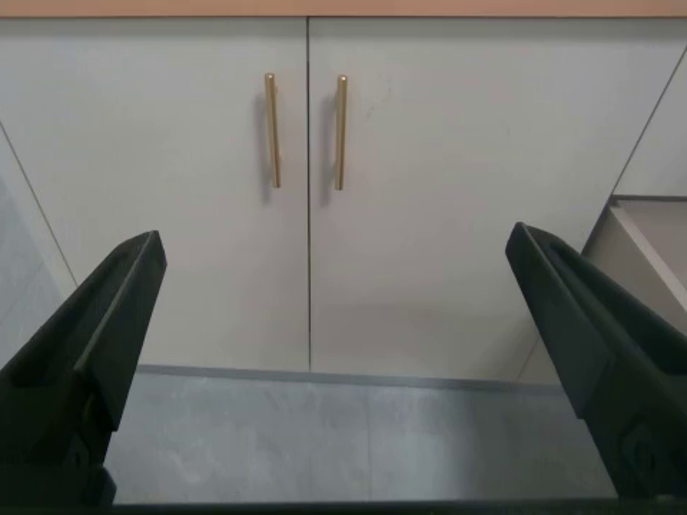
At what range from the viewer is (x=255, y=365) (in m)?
0.904

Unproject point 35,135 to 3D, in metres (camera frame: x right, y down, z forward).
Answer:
(-0.401, -0.160, 0.568)

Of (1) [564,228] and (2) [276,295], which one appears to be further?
(2) [276,295]

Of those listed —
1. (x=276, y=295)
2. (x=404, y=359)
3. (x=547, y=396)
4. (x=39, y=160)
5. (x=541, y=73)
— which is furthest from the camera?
(x=547, y=396)

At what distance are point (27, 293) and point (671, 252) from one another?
0.987 m

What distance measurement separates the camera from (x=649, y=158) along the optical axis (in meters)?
0.604

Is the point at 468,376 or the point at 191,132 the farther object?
the point at 468,376

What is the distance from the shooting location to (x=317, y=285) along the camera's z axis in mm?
756

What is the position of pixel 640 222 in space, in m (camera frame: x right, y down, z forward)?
(0.421, -0.050, 0.693)

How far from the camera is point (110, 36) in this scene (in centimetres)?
48.9

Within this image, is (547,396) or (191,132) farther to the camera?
(547,396)

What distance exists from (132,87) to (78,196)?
0.658 feet

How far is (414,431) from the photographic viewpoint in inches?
37.49

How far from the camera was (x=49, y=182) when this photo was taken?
61.5 centimetres

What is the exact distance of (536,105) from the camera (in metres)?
0.553

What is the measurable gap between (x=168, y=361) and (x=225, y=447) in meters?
0.207

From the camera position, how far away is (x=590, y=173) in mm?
614

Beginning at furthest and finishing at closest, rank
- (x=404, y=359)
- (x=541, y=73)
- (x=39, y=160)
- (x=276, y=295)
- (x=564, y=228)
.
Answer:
(x=404, y=359), (x=276, y=295), (x=564, y=228), (x=39, y=160), (x=541, y=73)

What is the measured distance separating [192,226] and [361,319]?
12.90 inches

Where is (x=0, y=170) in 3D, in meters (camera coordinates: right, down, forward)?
(-0.477, -0.121, 0.602)

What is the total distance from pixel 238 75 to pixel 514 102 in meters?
0.318

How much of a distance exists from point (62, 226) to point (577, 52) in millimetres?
712

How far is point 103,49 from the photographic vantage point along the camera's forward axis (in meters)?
0.498
